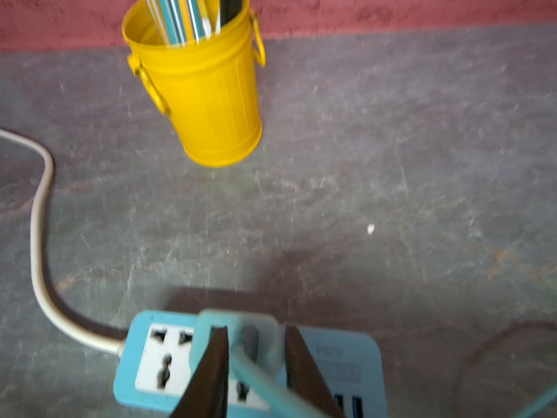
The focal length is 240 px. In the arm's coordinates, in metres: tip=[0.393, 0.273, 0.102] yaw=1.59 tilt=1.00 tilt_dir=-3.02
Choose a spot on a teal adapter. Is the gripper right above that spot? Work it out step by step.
Teal adapter: pixel (238, 323)
Spot straight below the gripper: (278, 349)
Offset right in the picture ≈ -0.012 m
Offset up in the picture ≈ 0.008 m
Picture right, in the arm's axes = (cos(yaw), sin(yaw)) = (cos(1.59), sin(1.59)) = (-0.019, 1.000)
Picture up, in the arm's axes = (-sin(yaw), cos(yaw)) = (-1.000, -0.019)
Move = offset right × picture right + offset up × picture up = -0.012 × (-0.019, 1.000) + 0.008 × (-1.000, -0.019) = (-0.008, -0.012) m
Target = tip + move = (0.393, 0.273) + (-0.008, -0.012) = (0.385, 0.261) m
Length of the move = √((-0.008)² + (-0.012)²) = 0.014 m
Lined up (within 0.02 m)? 0.014 < 0.02, so yes
